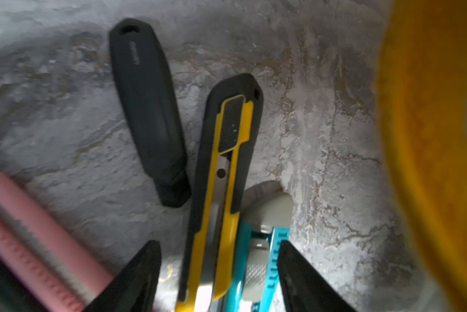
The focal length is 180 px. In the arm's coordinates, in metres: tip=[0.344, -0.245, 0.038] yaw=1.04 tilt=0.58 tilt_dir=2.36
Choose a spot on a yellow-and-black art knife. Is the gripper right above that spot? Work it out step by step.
Yellow-and-black art knife: pixel (225, 152)
Spot straight below the gripper: (218, 246)
Error right in the image: about 0.004 m
Error up in the image: about 0.049 m
Image right, in the arm's axes = (cos(yaw), sin(yaw)) = (cos(1.04), sin(1.04)) = (0.506, 0.862)
Image up, in the arm's axes = (-sin(yaw), cos(yaw)) = (-0.862, 0.506)
Move = error right * image right + error up * image up = 0.004 * (0.506, 0.862) + 0.049 * (-0.862, 0.506) = (-0.040, 0.028) m
Goal = tip + move = (0.344, -0.245) + (-0.040, 0.028) = (0.304, -0.217) m
Distance to move = sqrt((-0.040)^2 + 0.028^2) = 0.049 m
Lined up (within 0.02 m)? 0.049 >= 0.02, so no
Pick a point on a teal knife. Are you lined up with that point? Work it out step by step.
Teal knife: pixel (259, 262)
Spot straight below the gripper: (218, 246)
Error right in the image: about 0.025 m
Error up in the image: about -0.011 m
Image right, in the arm's axes = (cos(yaw), sin(yaw)) = (cos(1.04), sin(1.04)) = (0.506, 0.862)
Image up, in the arm's axes = (-sin(yaw), cos(yaw)) = (-0.862, 0.506)
Move = error right * image right + error up * image up = 0.025 * (0.506, 0.862) + (-0.011) * (-0.862, 0.506) = (0.022, 0.016) m
Goal = tip + move = (0.344, -0.245) + (0.022, 0.016) = (0.366, -0.229) m
Distance to move = sqrt(0.022^2 + 0.016^2) = 0.027 m
Lined up (within 0.02 m)? 0.027 >= 0.02, so no
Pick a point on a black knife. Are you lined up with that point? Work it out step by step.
Black knife: pixel (146, 107)
Spot straight below the gripper: (218, 246)
Error right in the image: about -0.042 m
Error up in the image: about 0.073 m
Image right, in the arm's axes = (cos(yaw), sin(yaw)) = (cos(1.04), sin(1.04)) = (0.506, 0.862)
Image up, in the arm's axes = (-sin(yaw), cos(yaw)) = (-0.862, 0.506)
Move = error right * image right + error up * image up = -0.042 * (0.506, 0.862) + 0.073 * (-0.862, 0.506) = (-0.084, 0.001) m
Goal = tip + move = (0.344, -0.245) + (-0.084, 0.001) = (0.260, -0.244) m
Distance to move = sqrt((-0.084)^2 + 0.001^2) = 0.084 m
Lined up (within 0.02 m)? 0.084 >= 0.02, so no
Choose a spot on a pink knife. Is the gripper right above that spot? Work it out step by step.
Pink knife: pixel (27, 234)
Spot straight below the gripper: (218, 246)
Error right in the image: about -0.104 m
Error up in the image: about 0.006 m
Image right, in the arm's axes = (cos(yaw), sin(yaw)) = (cos(1.04), sin(1.04)) = (0.506, 0.862)
Image up, in the arm's axes = (-sin(yaw), cos(yaw)) = (-0.862, 0.506)
Move = error right * image right + error up * image up = -0.104 * (0.506, 0.862) + 0.006 * (-0.862, 0.506) = (-0.058, -0.087) m
Goal = tip + move = (0.344, -0.245) + (-0.058, -0.087) = (0.286, -0.332) m
Distance to move = sqrt((-0.058)^2 + (-0.087)^2) = 0.105 m
Lined up (within 0.02 m)? 0.105 >= 0.02, so no
